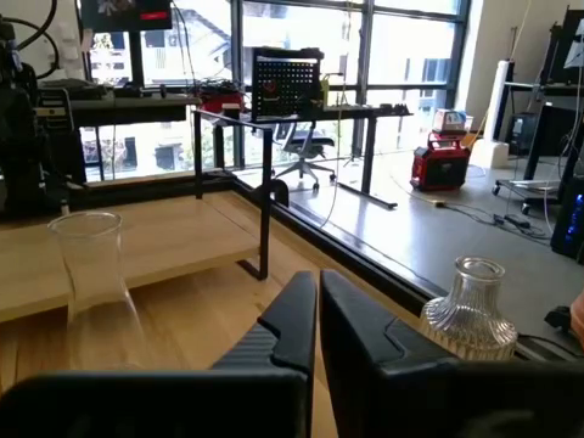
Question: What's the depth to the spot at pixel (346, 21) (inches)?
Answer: 154.3

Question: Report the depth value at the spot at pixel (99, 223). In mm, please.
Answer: 270

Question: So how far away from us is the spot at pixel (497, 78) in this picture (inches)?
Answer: 183.6

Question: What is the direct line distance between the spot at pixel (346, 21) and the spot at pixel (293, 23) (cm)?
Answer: 58.6

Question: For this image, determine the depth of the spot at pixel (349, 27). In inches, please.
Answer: 156.2

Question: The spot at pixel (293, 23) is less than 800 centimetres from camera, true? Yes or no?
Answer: Yes

